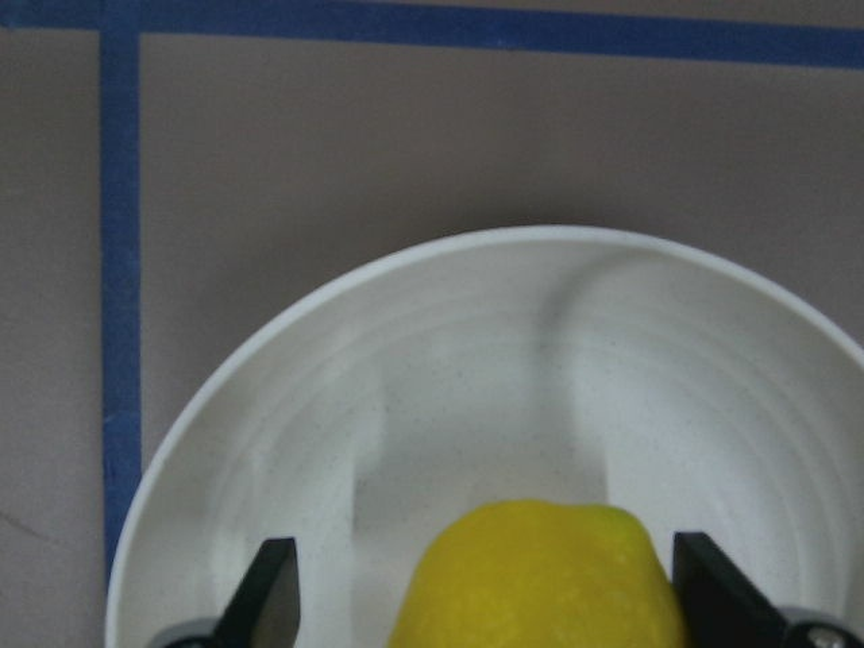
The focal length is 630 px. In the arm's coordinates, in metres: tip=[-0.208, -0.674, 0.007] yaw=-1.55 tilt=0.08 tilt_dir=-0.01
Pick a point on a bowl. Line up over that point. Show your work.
Bowl: at (574, 365)
Going straight down, the gripper lands at: (481, 550)
Offset right in the picture ~ 0.024 m
Offset up in the picture ~ 0.047 m
Picture right, in the arm's axes = (cos(yaw), sin(yaw)) = (cos(-1.55), sin(-1.55)) = (0.021, -1.000)
Picture up, in the arm's axes = (-sin(yaw), cos(yaw)) = (1.000, 0.021)
Move = offset right * picture right + offset up * picture up = 0.024 * (0.021, -1.000) + 0.047 * (1.000, 0.021) = (0.048, -0.023) m
New position = tip + move = (-0.208, -0.674) + (0.048, -0.023) = (-0.160, -0.697) m
Distance to move = sqrt(0.048**2 + (-0.023)**2) = 0.053 m
Lined up to begin with (within 0.02 m)? 0.053 >= 0.02, so no
